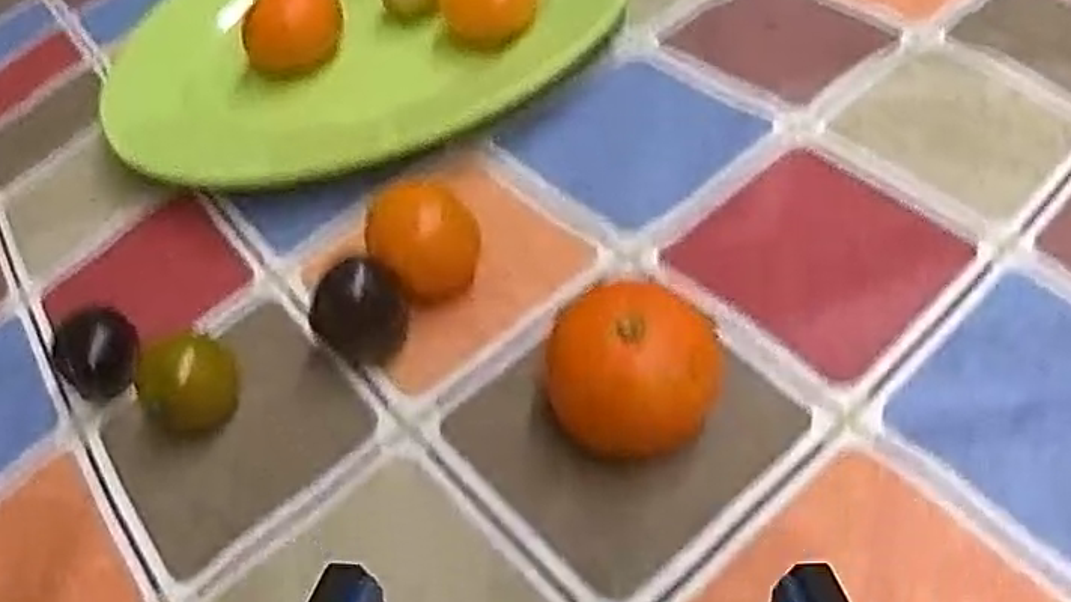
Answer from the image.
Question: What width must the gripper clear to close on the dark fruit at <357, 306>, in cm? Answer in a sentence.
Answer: To fit around the dark fruit at <357, 306>, the fingers should spread 2.6 centimetres.

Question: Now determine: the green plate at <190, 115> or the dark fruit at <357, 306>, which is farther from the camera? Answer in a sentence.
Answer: Given the green plate at <190, 115> and the dark fruit at <357, 306>, the farther one from the lens is the green plate.

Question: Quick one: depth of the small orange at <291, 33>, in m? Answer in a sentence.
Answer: Relative to the camera, the small orange at <291, 33> sits at a depth of 0.317 metres.

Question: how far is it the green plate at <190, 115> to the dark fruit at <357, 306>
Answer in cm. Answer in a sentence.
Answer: As the crow flies, the green plate at <190, 115> to the dark fruit at <357, 306> is 15.2 centimetres.

